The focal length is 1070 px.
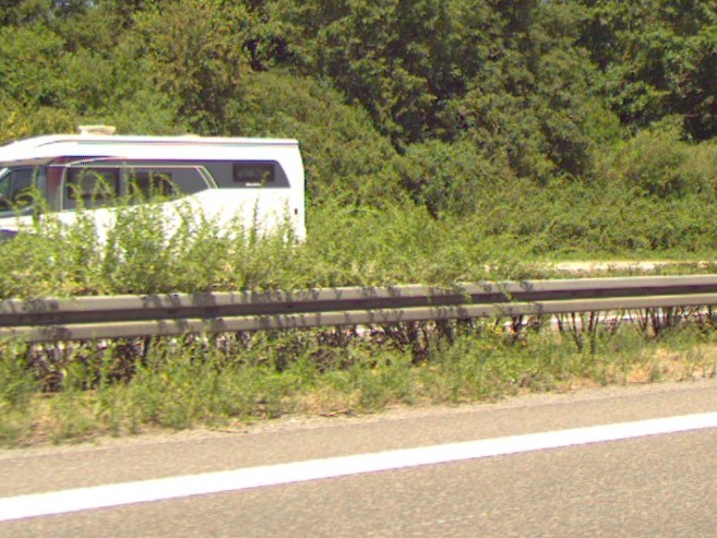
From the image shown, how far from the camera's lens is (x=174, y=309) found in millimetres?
7945

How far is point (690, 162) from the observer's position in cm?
4457

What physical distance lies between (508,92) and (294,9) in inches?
354

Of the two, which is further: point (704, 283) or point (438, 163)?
point (438, 163)

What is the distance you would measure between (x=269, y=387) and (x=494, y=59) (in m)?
37.4

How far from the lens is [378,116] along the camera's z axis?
37.9 metres

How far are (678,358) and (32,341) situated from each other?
18.3 ft

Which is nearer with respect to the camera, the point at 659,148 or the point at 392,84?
the point at 392,84

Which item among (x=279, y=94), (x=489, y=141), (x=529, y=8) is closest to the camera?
(x=279, y=94)

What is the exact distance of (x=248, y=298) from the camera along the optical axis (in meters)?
8.37

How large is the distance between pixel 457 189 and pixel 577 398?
29.6m

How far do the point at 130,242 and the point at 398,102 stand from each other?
30.5 metres

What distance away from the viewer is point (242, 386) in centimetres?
737

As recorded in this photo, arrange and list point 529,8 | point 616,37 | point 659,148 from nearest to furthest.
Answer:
1. point 659,148
2. point 529,8
3. point 616,37

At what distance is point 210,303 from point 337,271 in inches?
46.8

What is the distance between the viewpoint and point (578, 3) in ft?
157

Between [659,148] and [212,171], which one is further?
[659,148]

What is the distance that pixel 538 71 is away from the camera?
148ft

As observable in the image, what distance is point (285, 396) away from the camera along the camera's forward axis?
7.43m

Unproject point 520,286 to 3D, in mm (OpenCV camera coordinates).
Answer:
(1457, 144, 9769)

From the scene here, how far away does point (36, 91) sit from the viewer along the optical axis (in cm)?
3274

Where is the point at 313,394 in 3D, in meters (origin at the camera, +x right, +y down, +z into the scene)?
(-0.32, 0.83, 7.59)

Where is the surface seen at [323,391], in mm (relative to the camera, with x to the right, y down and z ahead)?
(-250, 821, 7684)
